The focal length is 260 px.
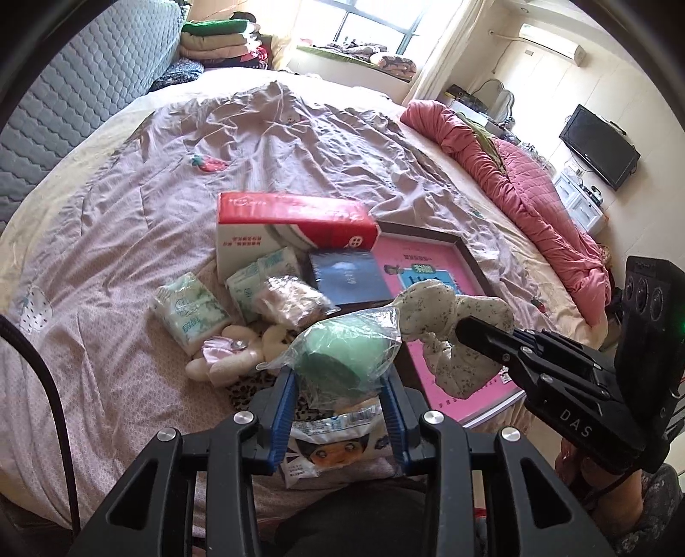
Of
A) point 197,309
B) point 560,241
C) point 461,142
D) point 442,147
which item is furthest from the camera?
point 442,147

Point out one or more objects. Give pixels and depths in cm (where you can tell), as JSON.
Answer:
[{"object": "window", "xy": [363, 25]}, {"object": "mint-green sponge", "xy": [343, 355], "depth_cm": 11.0}, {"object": "bedspread", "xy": [299, 141], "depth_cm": 51.3}]

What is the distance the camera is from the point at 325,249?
10.94 inches

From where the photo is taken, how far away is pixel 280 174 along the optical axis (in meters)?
0.42

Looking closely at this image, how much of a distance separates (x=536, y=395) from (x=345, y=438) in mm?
148

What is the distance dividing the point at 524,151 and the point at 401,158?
2379 millimetres

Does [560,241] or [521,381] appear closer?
[521,381]

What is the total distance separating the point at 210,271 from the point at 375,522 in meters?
0.31

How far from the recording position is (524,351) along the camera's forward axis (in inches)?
4.63

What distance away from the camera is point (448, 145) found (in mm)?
934

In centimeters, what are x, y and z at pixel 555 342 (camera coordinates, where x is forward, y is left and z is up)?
(13.6, -15.0, -3.0)

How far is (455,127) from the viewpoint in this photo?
2.888 ft

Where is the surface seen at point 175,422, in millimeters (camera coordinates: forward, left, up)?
(173, 139, -104)

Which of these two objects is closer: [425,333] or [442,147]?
[425,333]

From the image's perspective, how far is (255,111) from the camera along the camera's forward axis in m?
0.50

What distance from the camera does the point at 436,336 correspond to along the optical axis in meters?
0.16

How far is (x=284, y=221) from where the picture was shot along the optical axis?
0.25 m

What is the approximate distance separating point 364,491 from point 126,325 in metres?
0.28
